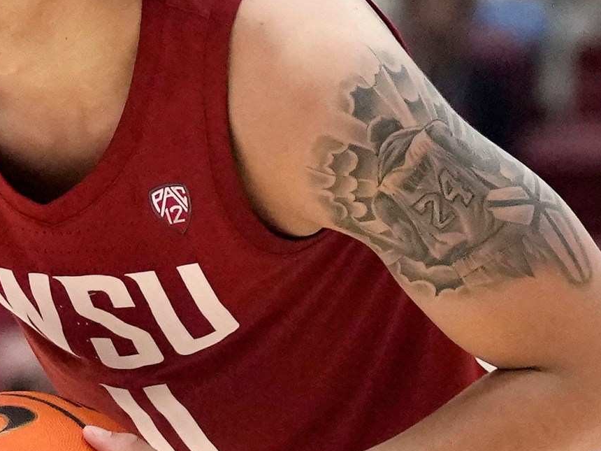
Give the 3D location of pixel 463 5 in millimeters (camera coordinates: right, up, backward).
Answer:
(577, 779, -17496)

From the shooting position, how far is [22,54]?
646cm

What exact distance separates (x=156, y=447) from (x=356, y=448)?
31 centimetres

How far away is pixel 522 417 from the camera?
607cm

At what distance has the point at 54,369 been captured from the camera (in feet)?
23.9

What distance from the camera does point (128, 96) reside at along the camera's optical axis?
6.39 m

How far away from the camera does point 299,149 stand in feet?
20.1

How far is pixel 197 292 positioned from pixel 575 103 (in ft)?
41.2

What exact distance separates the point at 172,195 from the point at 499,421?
0.58 metres

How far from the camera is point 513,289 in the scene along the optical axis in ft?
19.7

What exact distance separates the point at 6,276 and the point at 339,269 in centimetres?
49

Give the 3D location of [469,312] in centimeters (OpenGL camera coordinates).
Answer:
(21, -11, -606)

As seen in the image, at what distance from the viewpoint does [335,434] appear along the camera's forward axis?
6.89 meters

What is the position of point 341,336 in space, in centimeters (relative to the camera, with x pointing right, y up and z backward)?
(6, -15, -679)

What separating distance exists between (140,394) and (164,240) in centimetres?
56

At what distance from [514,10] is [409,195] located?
501 inches

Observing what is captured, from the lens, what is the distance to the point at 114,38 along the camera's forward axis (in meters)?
6.47

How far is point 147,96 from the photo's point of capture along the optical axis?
636 cm
